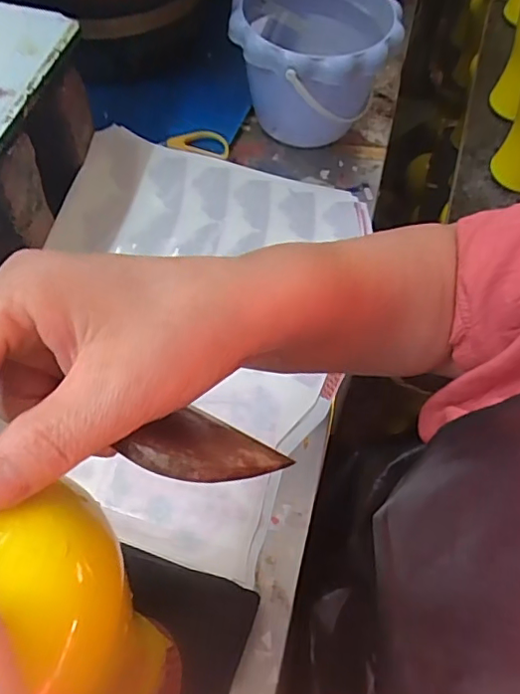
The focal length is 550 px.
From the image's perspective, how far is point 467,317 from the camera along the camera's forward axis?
1.054ft

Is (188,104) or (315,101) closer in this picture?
(315,101)

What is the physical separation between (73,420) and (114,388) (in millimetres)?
16

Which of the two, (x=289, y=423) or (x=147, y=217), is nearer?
(x=289, y=423)

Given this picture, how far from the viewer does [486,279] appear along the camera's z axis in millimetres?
299

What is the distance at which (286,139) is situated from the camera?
59.0 cm

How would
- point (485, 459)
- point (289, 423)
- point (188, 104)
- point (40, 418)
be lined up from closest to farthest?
1. point (40, 418)
2. point (485, 459)
3. point (289, 423)
4. point (188, 104)

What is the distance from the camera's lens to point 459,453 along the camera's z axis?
26.6 cm

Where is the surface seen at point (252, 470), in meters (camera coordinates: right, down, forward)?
(-0.003, 0.044, 0.197)

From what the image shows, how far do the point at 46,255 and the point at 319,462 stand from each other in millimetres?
291

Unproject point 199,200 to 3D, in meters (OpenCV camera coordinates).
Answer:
(-0.058, -0.140, 0.538)

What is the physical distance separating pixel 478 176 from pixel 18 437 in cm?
66.7

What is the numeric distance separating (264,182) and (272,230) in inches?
2.23

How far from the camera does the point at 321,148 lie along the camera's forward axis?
1.962 feet

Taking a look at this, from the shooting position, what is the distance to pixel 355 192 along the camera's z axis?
1.857 ft

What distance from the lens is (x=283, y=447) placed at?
0.424 m

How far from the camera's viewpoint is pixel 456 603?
22.9 cm

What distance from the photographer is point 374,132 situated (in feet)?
2.016

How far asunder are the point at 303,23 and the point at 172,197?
0.233 metres

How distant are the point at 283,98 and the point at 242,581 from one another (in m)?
0.416

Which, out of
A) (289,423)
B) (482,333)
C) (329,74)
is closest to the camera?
(482,333)

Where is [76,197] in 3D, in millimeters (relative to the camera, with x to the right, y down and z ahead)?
(-166, -135, 504)
